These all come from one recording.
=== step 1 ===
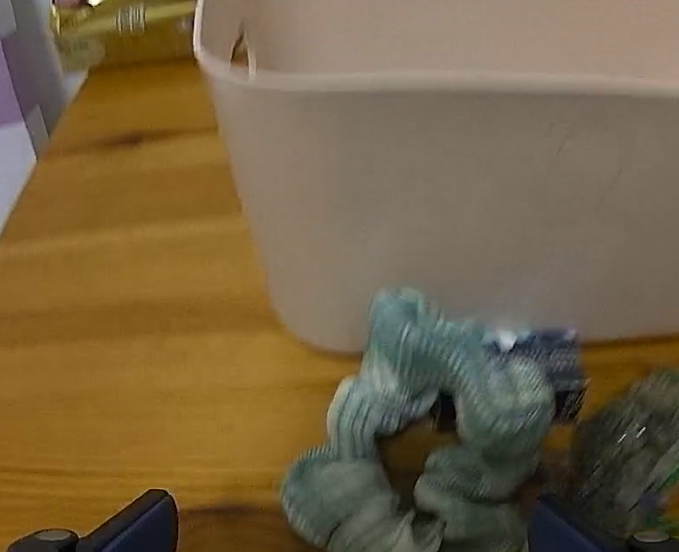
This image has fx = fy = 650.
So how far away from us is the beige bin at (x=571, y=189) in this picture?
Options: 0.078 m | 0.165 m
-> 0.165 m
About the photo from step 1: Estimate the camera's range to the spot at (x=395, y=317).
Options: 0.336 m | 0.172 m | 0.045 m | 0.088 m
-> 0.172 m
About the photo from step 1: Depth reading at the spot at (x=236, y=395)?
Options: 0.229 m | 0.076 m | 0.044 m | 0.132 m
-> 0.229 m
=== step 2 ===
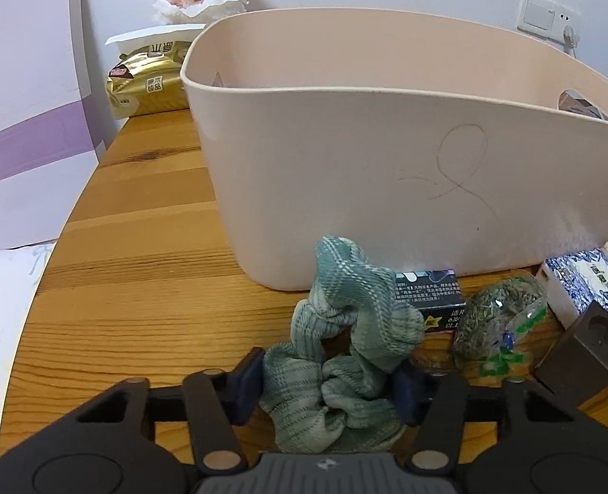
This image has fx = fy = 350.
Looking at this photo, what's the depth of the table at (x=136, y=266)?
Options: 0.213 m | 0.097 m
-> 0.213 m
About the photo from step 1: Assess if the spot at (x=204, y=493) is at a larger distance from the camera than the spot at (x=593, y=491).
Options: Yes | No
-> Yes
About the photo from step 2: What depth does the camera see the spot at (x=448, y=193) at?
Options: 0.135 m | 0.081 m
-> 0.135 m
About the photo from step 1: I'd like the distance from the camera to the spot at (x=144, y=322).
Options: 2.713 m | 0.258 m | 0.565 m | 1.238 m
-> 0.258 m
